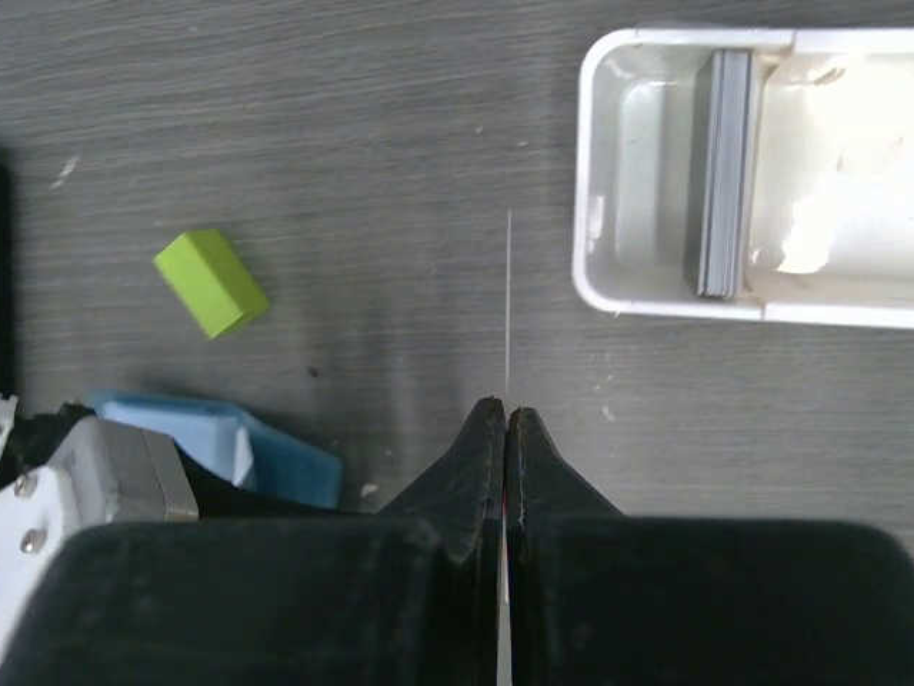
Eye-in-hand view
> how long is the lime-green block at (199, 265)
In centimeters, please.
5.3 centimetres.
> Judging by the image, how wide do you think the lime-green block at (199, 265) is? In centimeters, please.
3.5 centimetres.
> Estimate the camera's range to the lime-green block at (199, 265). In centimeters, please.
30.7 centimetres.
